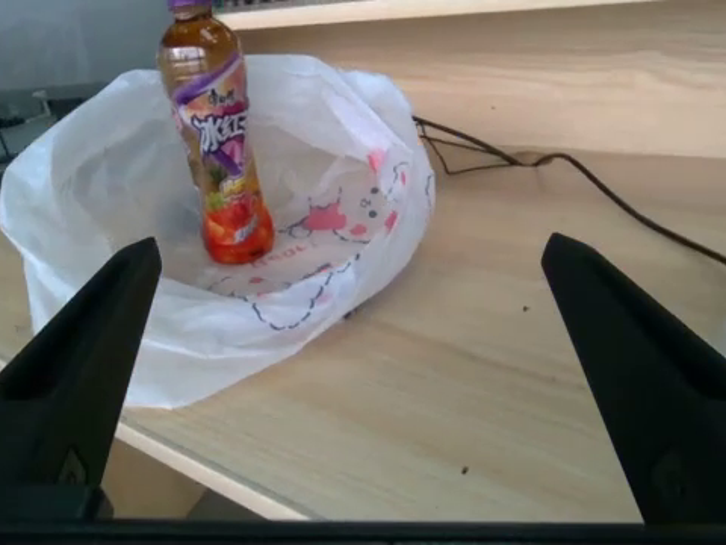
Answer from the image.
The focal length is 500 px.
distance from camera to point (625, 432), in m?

0.091m or so.

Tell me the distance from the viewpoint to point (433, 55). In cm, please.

Roughly 59.8cm from the viewpoint.

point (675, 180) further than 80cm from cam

no

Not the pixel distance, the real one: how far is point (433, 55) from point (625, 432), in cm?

approx 58.4cm

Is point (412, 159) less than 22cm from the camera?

no

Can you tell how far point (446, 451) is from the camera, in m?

Around 0.263m.

